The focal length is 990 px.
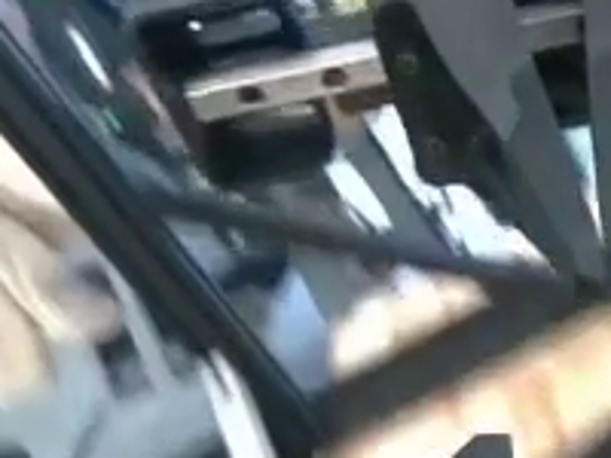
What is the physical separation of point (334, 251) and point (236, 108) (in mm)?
433

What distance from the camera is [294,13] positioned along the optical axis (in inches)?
9.36

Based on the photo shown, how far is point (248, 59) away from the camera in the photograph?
0.24 m

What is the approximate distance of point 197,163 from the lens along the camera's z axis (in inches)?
9.90

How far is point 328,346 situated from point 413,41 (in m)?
0.66

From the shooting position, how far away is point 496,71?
7.80 inches

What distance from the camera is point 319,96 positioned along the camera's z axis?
0.24m

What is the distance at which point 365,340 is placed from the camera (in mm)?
831

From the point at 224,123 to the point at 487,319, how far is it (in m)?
0.50

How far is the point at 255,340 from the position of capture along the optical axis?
27.67 inches

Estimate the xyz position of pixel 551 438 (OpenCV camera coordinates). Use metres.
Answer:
(0.147, 0.125, 0.574)

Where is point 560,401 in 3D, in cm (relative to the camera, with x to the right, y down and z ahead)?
(15.9, 10.8, 60.1)

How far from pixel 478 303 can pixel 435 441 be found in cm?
13.2

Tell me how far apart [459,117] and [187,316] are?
49.2 cm

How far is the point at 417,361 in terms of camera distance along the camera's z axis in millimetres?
733

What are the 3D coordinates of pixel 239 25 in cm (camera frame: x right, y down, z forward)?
(-1.3, -4.5, 23.3)

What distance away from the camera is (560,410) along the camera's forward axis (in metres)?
0.59
